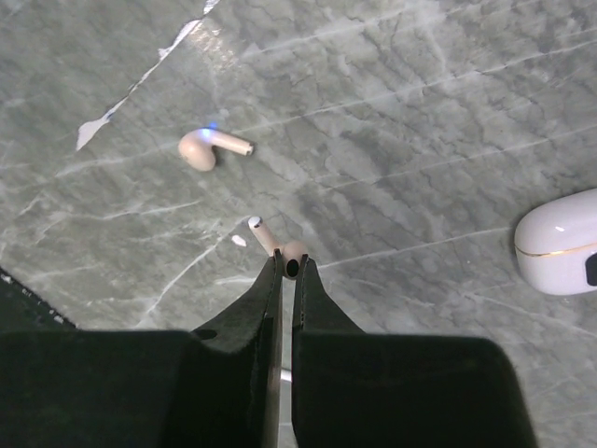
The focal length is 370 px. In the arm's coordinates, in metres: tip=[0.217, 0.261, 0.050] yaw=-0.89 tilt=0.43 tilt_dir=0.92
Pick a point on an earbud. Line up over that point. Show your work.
Earbud: at (196, 147)
Where the gripper would land: (303, 225)
Gap right in the image ≈ -0.045 m
Gap up in the image ≈ 0.042 m
Image right, in the arm's axes = (cos(yaw), sin(yaw)) = (cos(-0.89), sin(-0.89)) = (0.629, -0.777)
Image up, in the arm's axes = (-sin(yaw), cos(yaw)) = (0.777, 0.629)
Move = gap right · image right + gap up · image up = -0.045 · (0.629, -0.777) + 0.042 · (0.777, 0.629) = (0.004, 0.061) m
Goal = tip + move = (0.217, 0.261) + (0.004, 0.061) = (0.221, 0.322) m
Distance to move = √(0.004² + 0.061²) = 0.061 m
Lined up to begin with (within 0.02 m)? 0.061 ≥ 0.02, so no
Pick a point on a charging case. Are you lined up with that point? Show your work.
Charging case: at (556, 235)
Where the gripper would land: (303, 225)
Gap right in the image ≈ 0.106 m
Gap up in the image ≈ 0.010 m (measured parallel to the ground, though from here the point appears below the landing spot)
Image right, in the arm's axes = (cos(yaw), sin(yaw)) = (cos(-0.89), sin(-0.89)) = (0.629, -0.777)
Image up, in the arm's axes = (-sin(yaw), cos(yaw)) = (0.777, 0.629)
Move = gap right · image right + gap up · image up = 0.106 · (0.629, -0.777) + 0.010 · (0.777, 0.629) = (0.074, -0.076) m
Goal = tip + move = (0.217, 0.261) + (0.074, -0.076) = (0.291, 0.185) m
Distance to move = √(0.074² + (-0.076)²) = 0.106 m
Lined up (within 0.02 m)? 0.106 ≥ 0.02, so no
